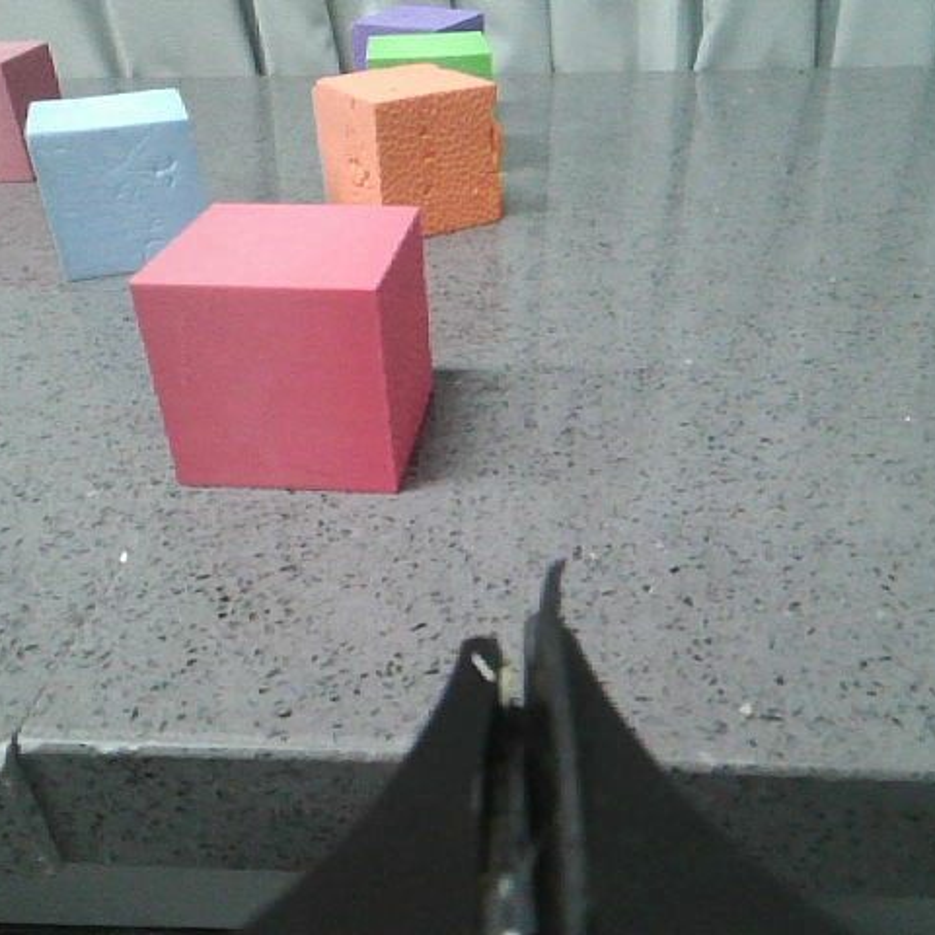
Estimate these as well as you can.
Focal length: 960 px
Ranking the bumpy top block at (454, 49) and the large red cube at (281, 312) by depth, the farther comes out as the bumpy top block.
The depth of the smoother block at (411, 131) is 401 mm.
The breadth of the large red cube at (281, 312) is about 79 mm.
